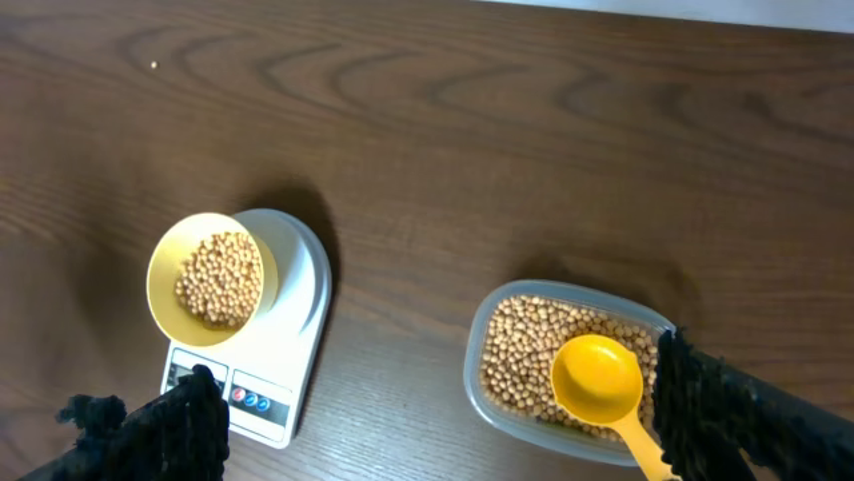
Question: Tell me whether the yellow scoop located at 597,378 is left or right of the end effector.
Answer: right

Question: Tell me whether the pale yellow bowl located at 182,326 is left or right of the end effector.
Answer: left

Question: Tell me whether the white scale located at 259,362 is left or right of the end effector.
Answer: left

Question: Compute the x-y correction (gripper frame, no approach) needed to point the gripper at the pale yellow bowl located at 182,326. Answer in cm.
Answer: 22.1 centimeters to the left and 16.5 centimeters down

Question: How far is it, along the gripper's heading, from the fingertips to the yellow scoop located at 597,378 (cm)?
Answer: 18.7 centimeters

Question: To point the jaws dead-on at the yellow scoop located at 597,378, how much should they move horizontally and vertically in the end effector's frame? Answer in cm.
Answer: 13.3 centimeters to the right and 16.5 centimeters down

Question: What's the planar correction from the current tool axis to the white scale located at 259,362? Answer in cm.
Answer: 16.2 centimeters to the left and 21.5 centimeters down

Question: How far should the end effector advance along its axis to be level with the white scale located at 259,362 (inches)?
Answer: 10.3 inches

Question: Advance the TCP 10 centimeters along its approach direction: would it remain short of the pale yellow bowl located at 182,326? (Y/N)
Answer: Y

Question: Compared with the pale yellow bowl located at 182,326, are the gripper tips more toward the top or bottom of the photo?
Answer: bottom

